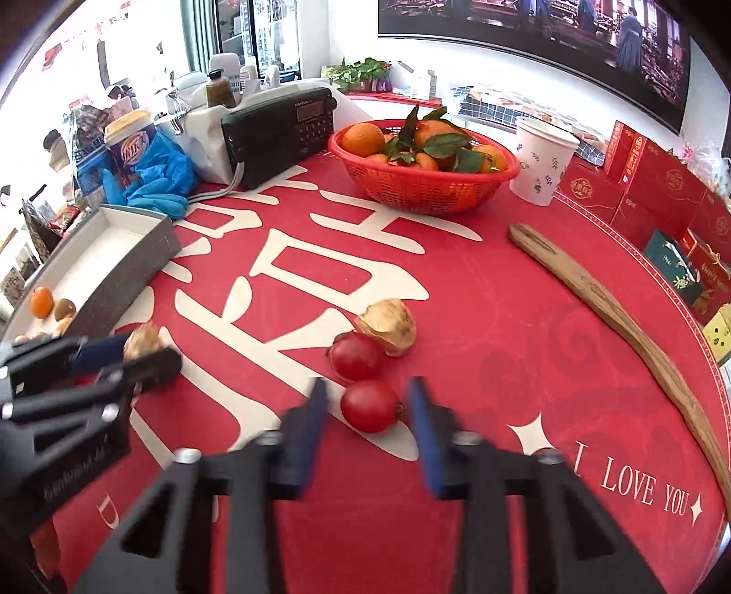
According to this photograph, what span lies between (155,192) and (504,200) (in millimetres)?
373

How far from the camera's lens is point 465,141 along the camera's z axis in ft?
0.57

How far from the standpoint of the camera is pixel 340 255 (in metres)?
0.19

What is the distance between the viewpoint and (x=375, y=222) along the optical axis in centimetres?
21.4

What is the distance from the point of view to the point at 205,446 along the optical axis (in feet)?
0.36

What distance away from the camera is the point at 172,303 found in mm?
165

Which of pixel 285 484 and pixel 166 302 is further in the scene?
pixel 166 302

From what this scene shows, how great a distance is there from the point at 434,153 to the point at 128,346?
9.43 inches

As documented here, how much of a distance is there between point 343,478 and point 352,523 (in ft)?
0.07

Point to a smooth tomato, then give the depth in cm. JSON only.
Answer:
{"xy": [369, 405], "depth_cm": 10.7}

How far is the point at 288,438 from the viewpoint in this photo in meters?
0.08

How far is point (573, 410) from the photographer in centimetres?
11.6

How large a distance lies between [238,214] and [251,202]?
0.02m

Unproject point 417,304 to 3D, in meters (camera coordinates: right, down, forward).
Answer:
(0.029, -0.004, 0.162)

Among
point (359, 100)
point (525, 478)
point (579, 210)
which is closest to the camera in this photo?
point (525, 478)

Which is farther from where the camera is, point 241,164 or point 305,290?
point 241,164

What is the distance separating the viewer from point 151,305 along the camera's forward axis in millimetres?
164

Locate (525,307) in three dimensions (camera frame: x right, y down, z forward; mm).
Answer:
(100, -3, 160)
